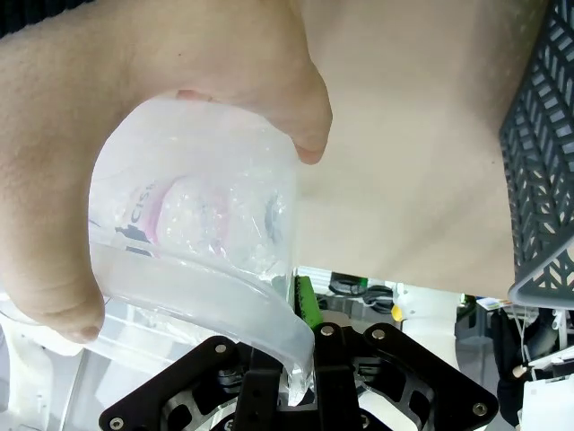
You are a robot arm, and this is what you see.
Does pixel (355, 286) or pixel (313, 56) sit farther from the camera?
Pixel (355, 286)
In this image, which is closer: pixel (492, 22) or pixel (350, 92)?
Pixel (492, 22)
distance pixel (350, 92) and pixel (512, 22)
12.2cm
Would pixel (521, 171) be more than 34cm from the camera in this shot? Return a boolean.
False
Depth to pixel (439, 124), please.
21.4cm
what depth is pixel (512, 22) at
13.1cm
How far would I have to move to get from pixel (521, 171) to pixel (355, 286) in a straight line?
50.9cm
